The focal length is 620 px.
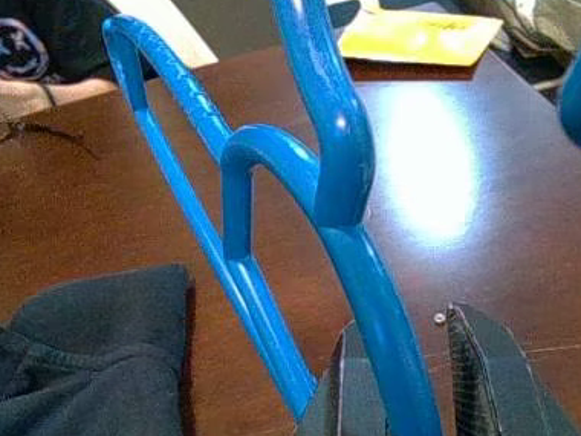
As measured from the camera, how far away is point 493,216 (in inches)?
13.90

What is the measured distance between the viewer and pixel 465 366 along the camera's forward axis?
8.8cm

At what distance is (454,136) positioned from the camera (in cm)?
42.7

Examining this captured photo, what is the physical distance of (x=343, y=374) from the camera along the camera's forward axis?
0.084 m

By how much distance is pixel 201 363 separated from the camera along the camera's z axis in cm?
32.7

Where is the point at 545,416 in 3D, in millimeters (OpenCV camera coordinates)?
(32, 25, 73)

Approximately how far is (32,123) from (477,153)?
461 mm

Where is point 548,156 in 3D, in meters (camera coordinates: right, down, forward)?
(0.167, -0.040, 0.383)

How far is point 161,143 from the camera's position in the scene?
0.209 metres

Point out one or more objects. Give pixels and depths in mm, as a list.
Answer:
- bar (338, 185): 72 mm

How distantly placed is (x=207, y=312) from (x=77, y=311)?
6.9cm

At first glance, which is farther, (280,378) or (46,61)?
(46,61)

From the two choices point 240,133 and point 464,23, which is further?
point 464,23

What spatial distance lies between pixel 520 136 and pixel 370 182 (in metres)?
0.370

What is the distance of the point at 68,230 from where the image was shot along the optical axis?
0.471 m

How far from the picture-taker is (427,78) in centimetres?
49.7

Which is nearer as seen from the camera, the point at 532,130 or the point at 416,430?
the point at 416,430

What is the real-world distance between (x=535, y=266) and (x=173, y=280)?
204 millimetres
